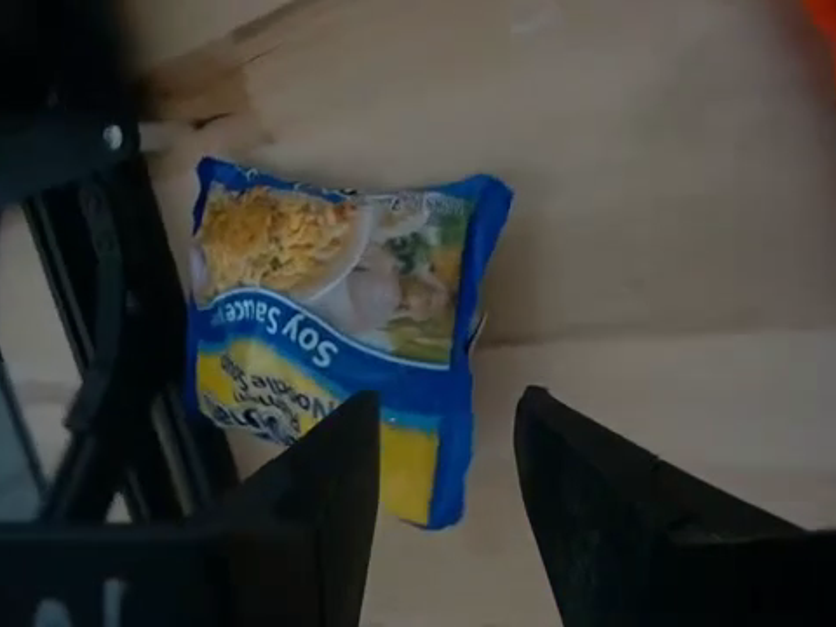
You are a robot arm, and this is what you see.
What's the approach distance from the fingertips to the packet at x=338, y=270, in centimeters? 8.2 centimetres.
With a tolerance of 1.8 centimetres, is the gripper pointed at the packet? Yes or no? No.
